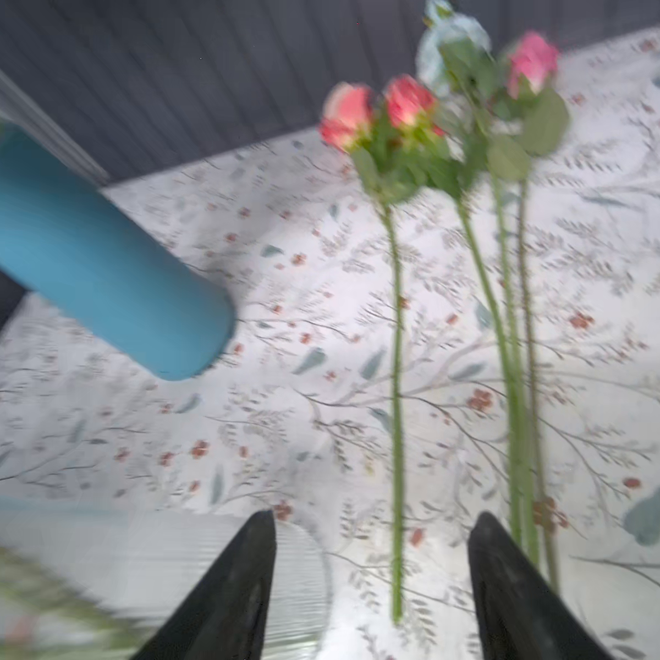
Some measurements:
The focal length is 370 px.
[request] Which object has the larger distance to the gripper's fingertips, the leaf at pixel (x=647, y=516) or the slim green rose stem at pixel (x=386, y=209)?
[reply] slim green rose stem
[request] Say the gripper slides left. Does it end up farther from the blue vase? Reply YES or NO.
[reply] NO
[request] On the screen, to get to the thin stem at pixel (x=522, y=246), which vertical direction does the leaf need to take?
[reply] up
